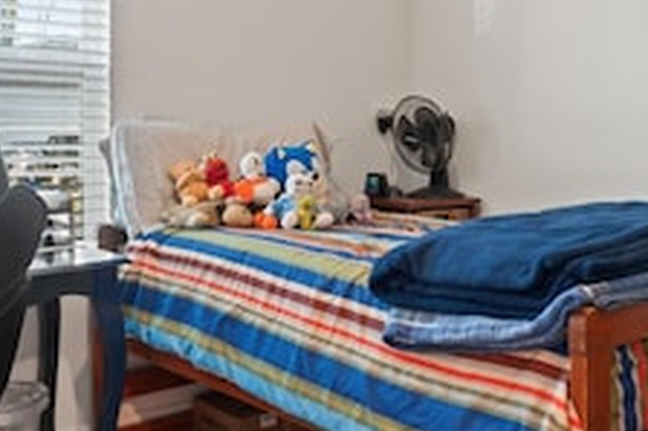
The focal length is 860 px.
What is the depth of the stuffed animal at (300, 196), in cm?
288.0
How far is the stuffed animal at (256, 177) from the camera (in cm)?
296.0
